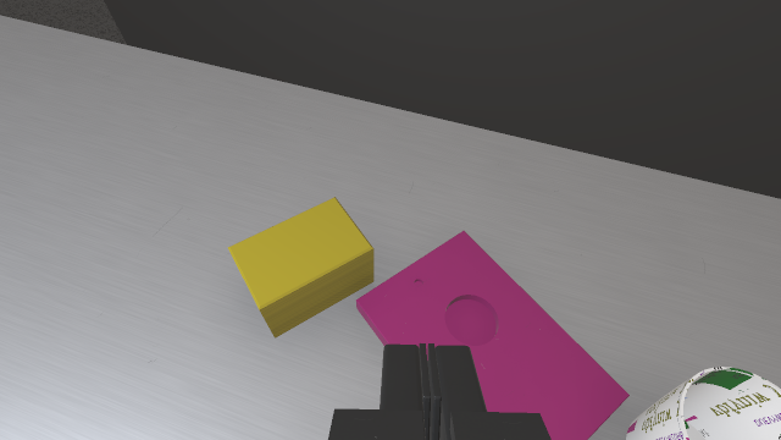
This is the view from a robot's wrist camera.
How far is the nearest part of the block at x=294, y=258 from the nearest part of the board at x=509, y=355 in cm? Approximately 0.9 centimeters
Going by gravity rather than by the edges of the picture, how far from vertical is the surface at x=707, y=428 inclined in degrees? Approximately 8 degrees
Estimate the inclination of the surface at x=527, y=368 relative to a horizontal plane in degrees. Approximately 0 degrees
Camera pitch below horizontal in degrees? Approximately 54 degrees
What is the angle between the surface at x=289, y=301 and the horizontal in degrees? Approximately 89 degrees
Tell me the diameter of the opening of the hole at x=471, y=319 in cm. Approximately 3.4 centimeters
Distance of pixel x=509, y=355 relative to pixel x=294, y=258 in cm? Approximately 13.9 centimeters
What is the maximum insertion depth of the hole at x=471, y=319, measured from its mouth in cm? Approximately 0.7 centimeters
